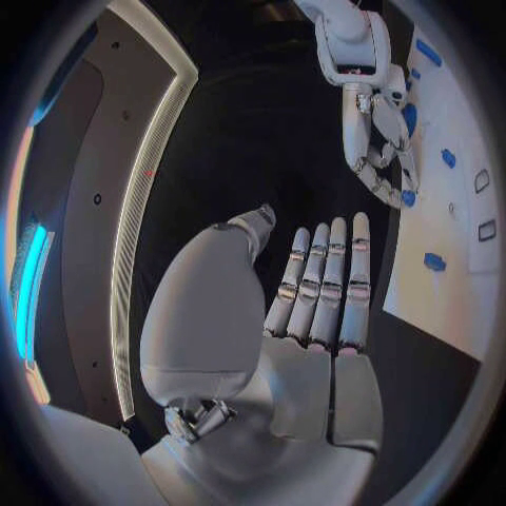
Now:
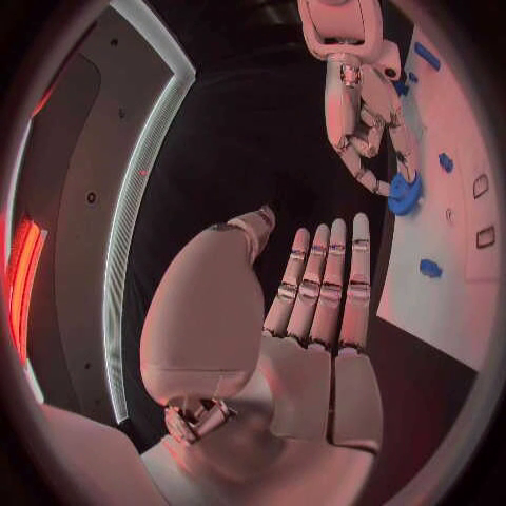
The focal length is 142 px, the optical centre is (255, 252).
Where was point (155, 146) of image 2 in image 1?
[160, 146]
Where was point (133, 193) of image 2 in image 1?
[138, 194]
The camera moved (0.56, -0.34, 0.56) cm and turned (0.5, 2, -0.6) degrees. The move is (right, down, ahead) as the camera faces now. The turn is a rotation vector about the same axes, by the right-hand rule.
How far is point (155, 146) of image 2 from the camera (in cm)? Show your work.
Match in image 1: (160, 146)
Lens distortion: too large to triangulate
Depth by eye ≈ 88.6 cm
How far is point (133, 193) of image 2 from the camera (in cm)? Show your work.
Match in image 1: (138, 194)
Lens distortion: too large to triangulate
Depth by eye ≈ 83.4 cm
